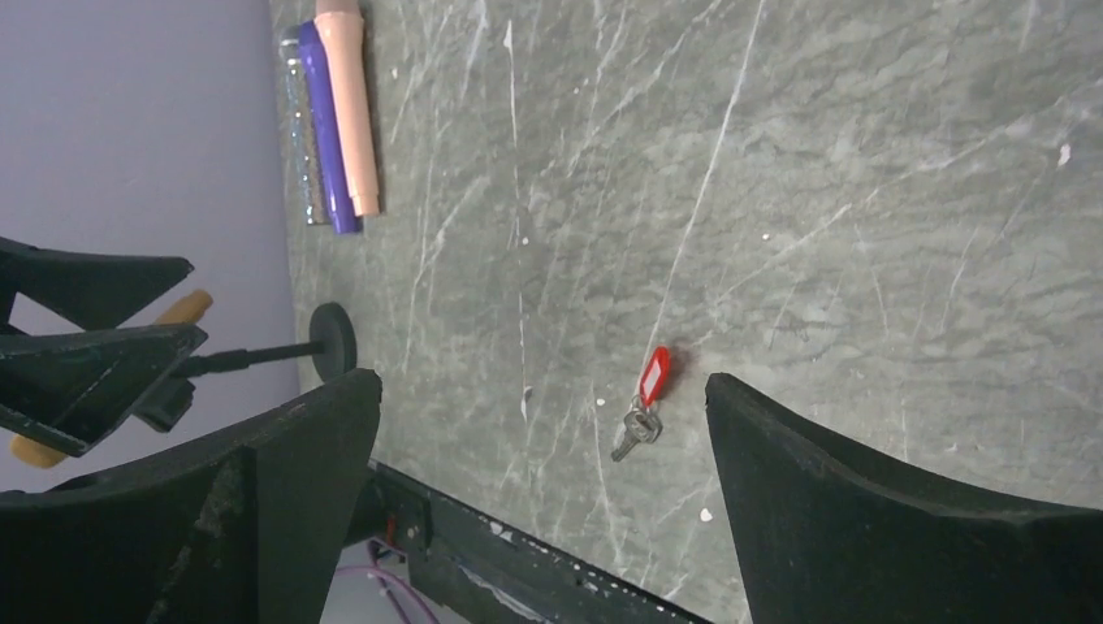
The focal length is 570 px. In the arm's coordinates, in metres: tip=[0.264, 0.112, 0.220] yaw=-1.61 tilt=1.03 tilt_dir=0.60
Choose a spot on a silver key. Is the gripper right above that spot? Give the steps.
Silver key: pixel (641, 419)
Going straight down, the gripper lands at: (838, 313)
Error right in the image ~ -0.123 m
Error up in the image ~ -0.084 m
Image right, in the arm's axes = (cos(yaw), sin(yaw)) = (cos(-1.61), sin(-1.61)) = (-0.039, -0.999)
Image up, in the arm's axes = (-sin(yaw), cos(yaw)) = (0.999, -0.039)
Move = error right * image right + error up * image up = -0.123 * (-0.039, -0.999) + (-0.084) * (0.999, -0.039) = (-0.079, 0.126) m
New position = tip + move = (0.264, 0.112) + (-0.079, 0.126) = (0.185, 0.238) m
Length of the move = sqrt((-0.079)**2 + 0.126**2) = 0.149 m
Lined up (within 0.02 m)? 0.149 >= 0.02, so no
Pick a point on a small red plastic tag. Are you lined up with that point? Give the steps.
Small red plastic tag: pixel (653, 380)
Going straight down, the gripper lands at: (838, 313)
Error right in the image ~ -0.108 m
Error up in the image ~ -0.052 m
Image right, in the arm's axes = (cos(yaw), sin(yaw)) = (cos(-1.61), sin(-1.61)) = (-0.039, -0.999)
Image up, in the arm's axes = (-sin(yaw), cos(yaw)) = (0.999, -0.039)
Move = error right * image right + error up * image up = -0.108 * (-0.039, -0.999) + (-0.052) * (0.999, -0.039) = (-0.048, 0.110) m
New position = tip + move = (0.264, 0.112) + (-0.048, 0.110) = (0.216, 0.222) m
Length of the move = sqrt((-0.048)**2 + 0.110**2) = 0.120 m
Lined up (within 0.02 m)? 0.120 >= 0.02, so no
